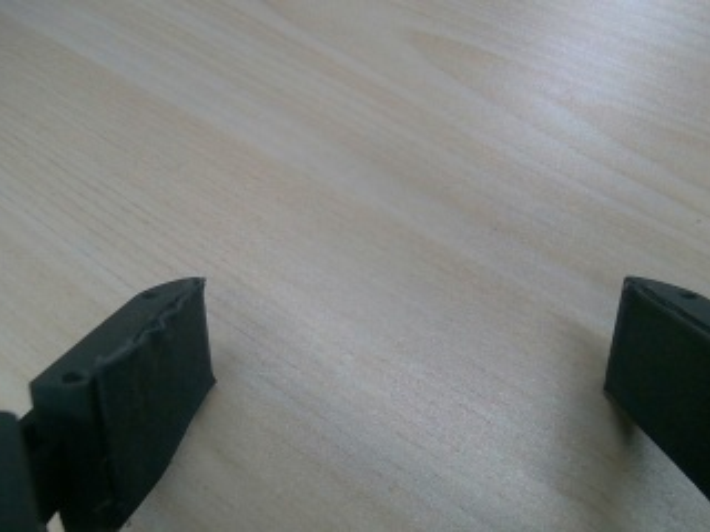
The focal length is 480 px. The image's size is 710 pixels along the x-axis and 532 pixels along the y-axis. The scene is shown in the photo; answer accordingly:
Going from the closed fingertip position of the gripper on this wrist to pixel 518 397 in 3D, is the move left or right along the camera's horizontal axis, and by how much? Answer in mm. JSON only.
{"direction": "right", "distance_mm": 24}

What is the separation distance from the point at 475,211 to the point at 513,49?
64 mm

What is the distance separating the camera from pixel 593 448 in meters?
0.095

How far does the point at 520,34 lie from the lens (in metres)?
0.153

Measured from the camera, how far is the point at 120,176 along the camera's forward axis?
0.130 meters

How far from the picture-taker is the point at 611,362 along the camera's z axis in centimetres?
9.4

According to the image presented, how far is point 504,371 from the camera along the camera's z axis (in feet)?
0.339

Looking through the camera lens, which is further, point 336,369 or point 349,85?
point 349,85

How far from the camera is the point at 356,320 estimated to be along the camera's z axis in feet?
0.359

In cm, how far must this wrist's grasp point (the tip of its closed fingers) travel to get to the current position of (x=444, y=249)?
1.6

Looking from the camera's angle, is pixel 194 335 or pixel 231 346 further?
pixel 231 346

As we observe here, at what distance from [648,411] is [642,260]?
51 millimetres

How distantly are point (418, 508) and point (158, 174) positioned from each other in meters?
0.103

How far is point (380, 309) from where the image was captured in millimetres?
110

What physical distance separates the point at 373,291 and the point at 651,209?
0.075 meters

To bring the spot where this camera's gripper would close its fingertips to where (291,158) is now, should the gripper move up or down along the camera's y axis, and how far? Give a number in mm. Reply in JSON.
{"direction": "up", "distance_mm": 36}

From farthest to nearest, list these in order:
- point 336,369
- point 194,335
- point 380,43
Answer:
point 380,43
point 336,369
point 194,335

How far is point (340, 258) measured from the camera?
0.117 meters

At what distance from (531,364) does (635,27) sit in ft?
0.403

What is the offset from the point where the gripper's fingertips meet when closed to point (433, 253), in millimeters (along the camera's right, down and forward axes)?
(8, -9, 4)

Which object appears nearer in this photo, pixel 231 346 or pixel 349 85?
pixel 231 346

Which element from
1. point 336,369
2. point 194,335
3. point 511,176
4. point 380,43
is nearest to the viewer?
point 194,335

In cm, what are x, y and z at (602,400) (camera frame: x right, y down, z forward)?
(5.2, 2.8, 10.0)

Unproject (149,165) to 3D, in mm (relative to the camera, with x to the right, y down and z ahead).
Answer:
(-55, -27, 131)

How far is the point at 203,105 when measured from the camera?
0.463ft

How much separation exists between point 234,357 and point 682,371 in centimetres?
8.3

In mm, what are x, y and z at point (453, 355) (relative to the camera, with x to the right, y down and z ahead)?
(22, 20, 105)
